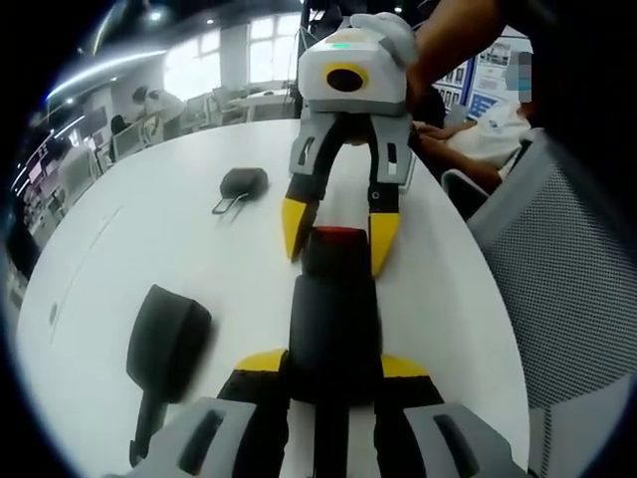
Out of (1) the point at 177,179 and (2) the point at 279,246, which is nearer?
(2) the point at 279,246

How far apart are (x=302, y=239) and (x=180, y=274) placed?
11.7cm

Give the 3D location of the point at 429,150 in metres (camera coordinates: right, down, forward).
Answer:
(0.397, -0.408, 0.679)

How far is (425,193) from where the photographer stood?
26.5 centimetres

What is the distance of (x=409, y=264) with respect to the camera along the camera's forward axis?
177mm

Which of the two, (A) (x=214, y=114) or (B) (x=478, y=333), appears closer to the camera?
(B) (x=478, y=333)

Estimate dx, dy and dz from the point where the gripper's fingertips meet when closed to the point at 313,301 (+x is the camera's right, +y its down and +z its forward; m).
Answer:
(-0.011, -0.034, -0.004)

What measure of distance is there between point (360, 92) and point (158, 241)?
9.64 inches

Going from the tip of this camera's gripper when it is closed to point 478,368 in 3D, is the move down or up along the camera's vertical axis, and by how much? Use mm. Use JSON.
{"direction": "down", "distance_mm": 27}

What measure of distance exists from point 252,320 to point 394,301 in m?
0.10

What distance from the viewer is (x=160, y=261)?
163 millimetres

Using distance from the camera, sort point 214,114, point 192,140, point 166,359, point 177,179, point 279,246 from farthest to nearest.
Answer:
point 214,114 → point 192,140 → point 177,179 → point 279,246 → point 166,359

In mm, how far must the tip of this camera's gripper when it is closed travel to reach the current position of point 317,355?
26

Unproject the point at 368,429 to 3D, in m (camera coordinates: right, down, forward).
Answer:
(0.024, 0.102, 0.090)

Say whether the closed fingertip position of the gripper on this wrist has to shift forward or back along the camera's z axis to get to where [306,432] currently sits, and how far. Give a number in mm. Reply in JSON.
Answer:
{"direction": "back", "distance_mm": 27}

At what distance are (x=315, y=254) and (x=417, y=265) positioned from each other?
0.09m

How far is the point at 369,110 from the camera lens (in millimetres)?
133

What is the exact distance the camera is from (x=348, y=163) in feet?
1.02

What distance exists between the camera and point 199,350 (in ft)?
0.38

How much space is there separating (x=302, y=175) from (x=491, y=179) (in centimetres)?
72.3

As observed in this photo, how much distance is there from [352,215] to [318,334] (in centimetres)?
14.7

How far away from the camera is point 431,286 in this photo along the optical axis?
0.531 feet

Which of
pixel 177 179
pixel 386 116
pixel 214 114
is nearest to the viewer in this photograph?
pixel 386 116

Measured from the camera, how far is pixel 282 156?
1.052 ft

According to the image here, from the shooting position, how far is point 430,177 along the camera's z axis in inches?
12.00

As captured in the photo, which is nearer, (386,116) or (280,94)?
(386,116)

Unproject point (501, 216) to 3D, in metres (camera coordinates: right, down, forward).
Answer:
(0.211, -0.047, 0.188)
